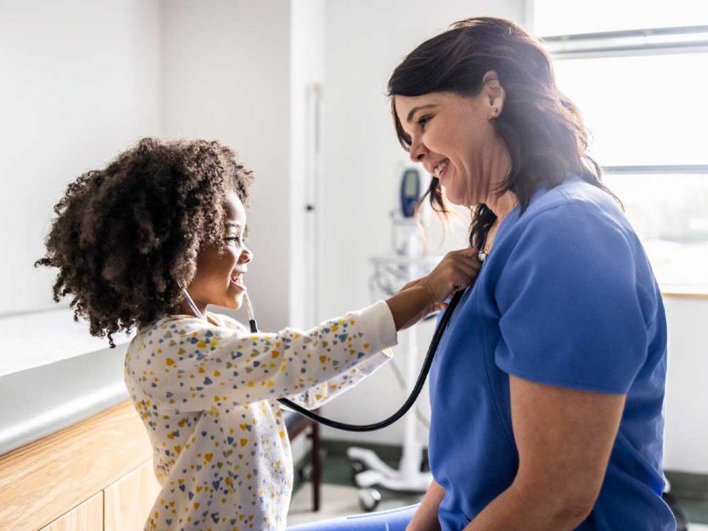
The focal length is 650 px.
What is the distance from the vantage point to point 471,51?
932mm

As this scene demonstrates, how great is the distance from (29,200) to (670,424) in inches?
105

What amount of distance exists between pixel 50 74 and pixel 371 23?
1.48 metres

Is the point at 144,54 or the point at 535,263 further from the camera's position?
the point at 144,54

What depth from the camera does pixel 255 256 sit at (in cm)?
260

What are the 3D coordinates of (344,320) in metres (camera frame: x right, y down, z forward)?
(-0.01, 0.08, 0.89)

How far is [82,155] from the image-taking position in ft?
7.30

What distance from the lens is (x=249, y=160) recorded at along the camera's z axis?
256 centimetres

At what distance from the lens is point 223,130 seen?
102 inches

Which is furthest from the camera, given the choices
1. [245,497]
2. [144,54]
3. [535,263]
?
[144,54]

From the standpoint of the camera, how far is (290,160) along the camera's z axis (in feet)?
8.32

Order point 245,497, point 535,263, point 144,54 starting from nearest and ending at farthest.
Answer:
point 535,263, point 245,497, point 144,54

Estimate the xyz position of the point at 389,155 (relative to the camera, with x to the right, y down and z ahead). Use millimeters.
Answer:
(166, -509, 3001)

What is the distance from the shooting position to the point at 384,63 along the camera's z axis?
2991 millimetres

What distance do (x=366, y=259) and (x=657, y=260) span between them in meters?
1.36

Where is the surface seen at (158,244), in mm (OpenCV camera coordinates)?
(-279, -30, 919)

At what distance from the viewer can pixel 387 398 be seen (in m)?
3.10

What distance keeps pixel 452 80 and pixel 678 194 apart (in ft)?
7.88

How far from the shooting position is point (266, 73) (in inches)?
99.6

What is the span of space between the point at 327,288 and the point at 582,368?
243 centimetres

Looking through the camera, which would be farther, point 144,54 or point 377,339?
point 144,54

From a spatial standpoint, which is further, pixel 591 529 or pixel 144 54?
pixel 144 54

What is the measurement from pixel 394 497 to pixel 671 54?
2240 millimetres
